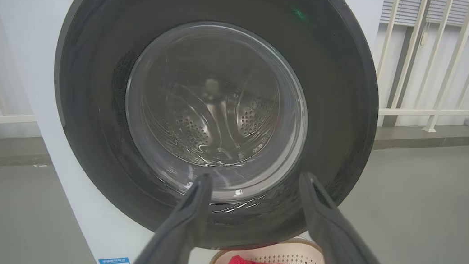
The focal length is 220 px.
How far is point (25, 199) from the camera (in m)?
0.786
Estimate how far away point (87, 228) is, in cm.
46.6
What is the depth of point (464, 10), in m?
1.125
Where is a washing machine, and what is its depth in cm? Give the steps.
Position in the image: (192, 81)
Edge pixels: (43, 136), (373, 136)
Apparent span = 373 - 43 = 330 px
Actual span: about 54.9 cm
Distance from the camera = focal length * actual span / apparent span = 220 * 54.9 / 330 = 36.6 cm
